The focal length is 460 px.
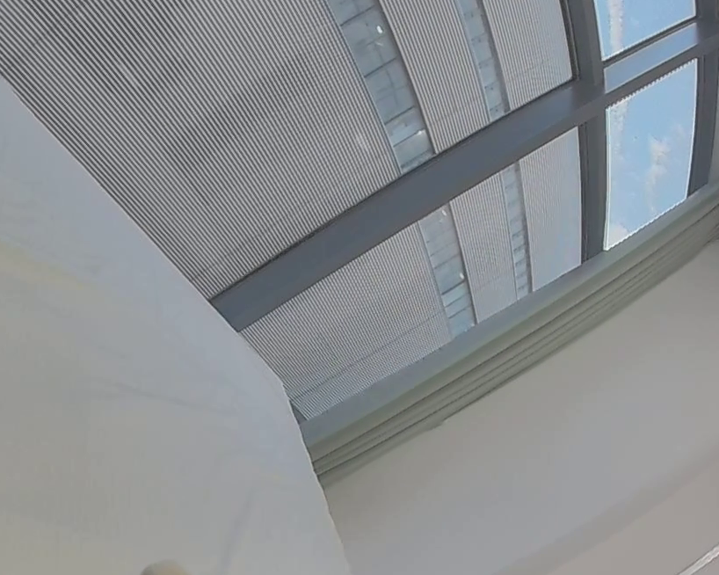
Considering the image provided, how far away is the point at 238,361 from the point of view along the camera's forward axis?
1263mm

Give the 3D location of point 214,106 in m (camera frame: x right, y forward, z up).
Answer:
(-0.371, 1.209, 0.511)

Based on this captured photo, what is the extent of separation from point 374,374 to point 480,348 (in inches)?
18.15

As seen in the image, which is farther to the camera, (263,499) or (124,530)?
(263,499)

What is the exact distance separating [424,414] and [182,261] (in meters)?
1.259

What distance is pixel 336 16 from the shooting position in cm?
122.3

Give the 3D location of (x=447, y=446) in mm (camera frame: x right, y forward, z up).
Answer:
(442, 2124, -725)

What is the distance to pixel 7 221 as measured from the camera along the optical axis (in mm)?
491

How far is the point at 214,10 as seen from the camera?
3.505 ft

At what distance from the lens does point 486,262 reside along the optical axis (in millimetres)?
1929

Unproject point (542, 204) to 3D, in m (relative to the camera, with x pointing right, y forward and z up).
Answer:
(0.743, 1.901, 0.344)

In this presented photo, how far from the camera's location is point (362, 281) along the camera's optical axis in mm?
1689

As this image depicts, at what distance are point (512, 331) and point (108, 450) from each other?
1.832 meters

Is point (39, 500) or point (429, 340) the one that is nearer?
point (39, 500)

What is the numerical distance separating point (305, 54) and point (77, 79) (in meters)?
0.609

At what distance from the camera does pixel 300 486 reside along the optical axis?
1114mm

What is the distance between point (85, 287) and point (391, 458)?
72.13 inches

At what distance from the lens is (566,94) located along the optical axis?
1.698 meters

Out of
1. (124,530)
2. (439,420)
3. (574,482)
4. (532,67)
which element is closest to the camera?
(124,530)

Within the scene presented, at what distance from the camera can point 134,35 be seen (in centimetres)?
100.1

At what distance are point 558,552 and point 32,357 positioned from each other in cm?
232.2

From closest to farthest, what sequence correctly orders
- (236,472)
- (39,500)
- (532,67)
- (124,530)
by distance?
(39,500) → (124,530) → (236,472) → (532,67)

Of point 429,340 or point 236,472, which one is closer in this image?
point 236,472
